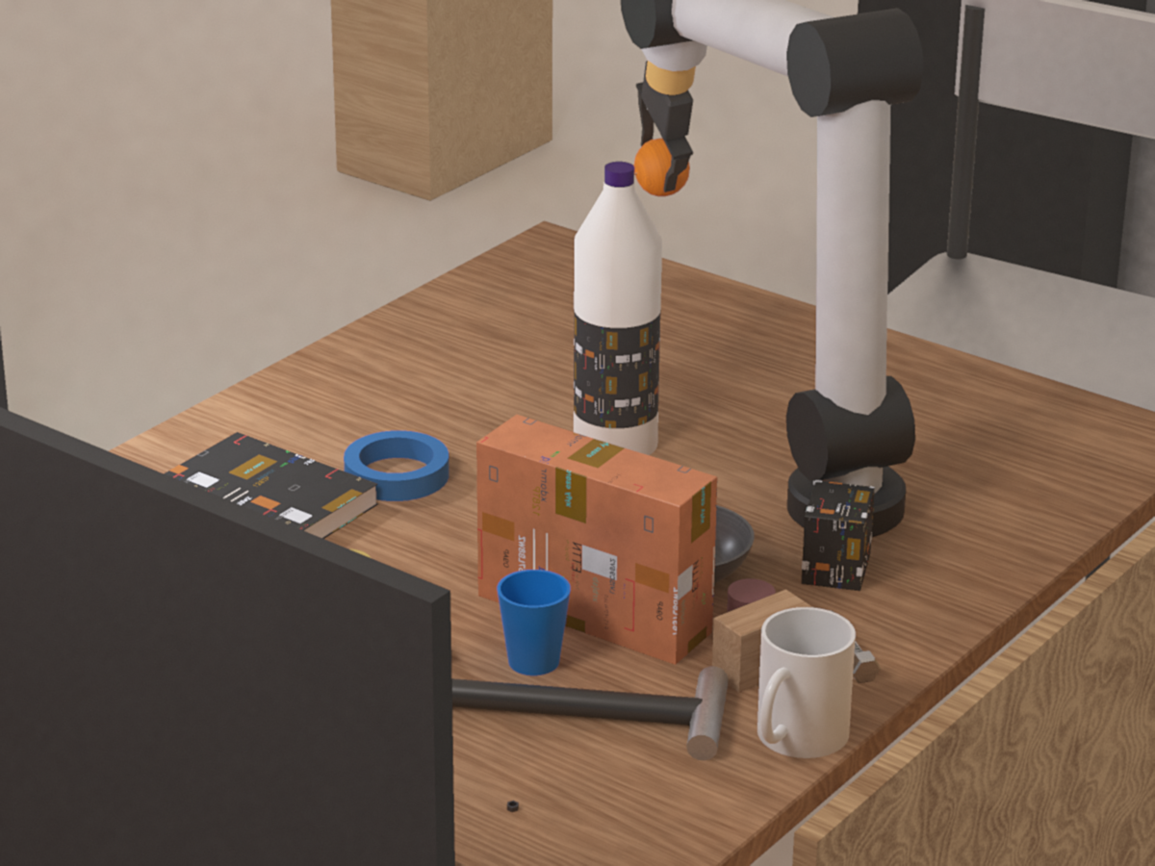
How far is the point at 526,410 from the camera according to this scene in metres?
3.056

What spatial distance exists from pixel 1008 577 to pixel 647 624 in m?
0.380

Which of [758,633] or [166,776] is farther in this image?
[758,633]

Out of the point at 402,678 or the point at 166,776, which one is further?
the point at 166,776

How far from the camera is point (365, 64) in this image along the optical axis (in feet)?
17.098

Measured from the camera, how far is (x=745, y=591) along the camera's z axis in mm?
2648

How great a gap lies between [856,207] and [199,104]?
316.5cm

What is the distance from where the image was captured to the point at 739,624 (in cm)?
256.2

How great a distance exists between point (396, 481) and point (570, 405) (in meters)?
0.274

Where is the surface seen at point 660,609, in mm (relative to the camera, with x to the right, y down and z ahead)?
(75, 160, 2598)

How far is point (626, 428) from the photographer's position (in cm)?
293.6

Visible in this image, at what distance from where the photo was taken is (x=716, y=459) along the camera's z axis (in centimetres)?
296.2

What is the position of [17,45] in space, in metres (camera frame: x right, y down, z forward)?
(-1.161, -0.803, 5.944)

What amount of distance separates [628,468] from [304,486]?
1.348 ft

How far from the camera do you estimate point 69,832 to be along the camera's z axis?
7.338ft

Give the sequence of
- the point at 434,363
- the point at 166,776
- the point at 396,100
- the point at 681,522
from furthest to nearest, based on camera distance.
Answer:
the point at 396,100, the point at 434,363, the point at 681,522, the point at 166,776

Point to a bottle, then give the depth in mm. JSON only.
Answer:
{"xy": [618, 318], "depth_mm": 2876}

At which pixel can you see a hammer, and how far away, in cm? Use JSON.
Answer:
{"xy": [610, 705], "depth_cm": 252.1}

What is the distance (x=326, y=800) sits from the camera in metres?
2.023
